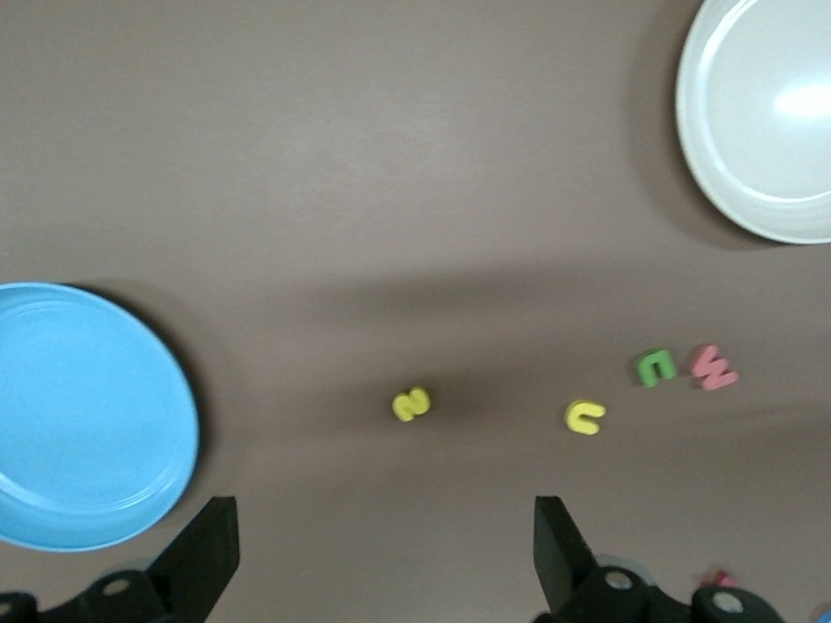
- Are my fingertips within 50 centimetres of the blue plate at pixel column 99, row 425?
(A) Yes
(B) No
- (A) Yes
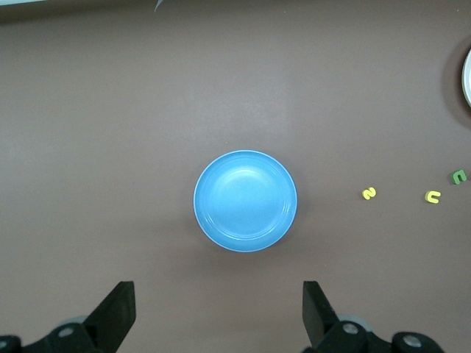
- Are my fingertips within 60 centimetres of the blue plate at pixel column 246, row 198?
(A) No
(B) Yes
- (B) Yes
